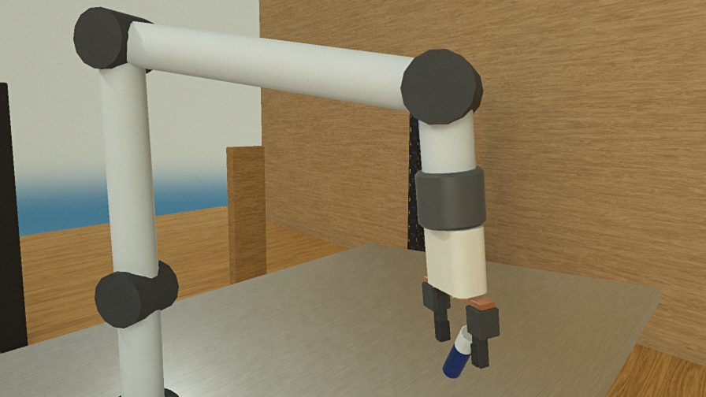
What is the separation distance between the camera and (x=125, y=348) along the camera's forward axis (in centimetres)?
61.8

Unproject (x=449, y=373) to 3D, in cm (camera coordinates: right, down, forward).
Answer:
(9.3, 16.9, 53.4)

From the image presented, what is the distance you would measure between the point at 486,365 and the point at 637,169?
233.4 cm

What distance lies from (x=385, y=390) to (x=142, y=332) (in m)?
0.329

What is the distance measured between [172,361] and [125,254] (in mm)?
305

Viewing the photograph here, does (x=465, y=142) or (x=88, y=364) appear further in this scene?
(x=88, y=364)

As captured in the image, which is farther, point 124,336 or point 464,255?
point 124,336

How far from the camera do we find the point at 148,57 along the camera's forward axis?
0.563 meters

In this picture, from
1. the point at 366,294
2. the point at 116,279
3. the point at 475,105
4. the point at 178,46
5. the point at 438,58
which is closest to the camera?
the point at 438,58

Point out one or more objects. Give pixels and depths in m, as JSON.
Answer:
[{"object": "battery", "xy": [458, 354], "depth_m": 0.511}]

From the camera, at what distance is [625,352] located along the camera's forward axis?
90.3 cm

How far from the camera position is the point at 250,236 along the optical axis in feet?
9.588

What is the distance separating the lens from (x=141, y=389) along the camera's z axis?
2.046 ft

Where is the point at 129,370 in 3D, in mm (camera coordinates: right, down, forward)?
(-250, 193, 620)

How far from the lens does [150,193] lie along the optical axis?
613 millimetres

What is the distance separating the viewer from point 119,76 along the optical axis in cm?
58.0

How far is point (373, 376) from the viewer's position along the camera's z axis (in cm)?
79.4

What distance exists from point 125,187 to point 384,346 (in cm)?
49.4
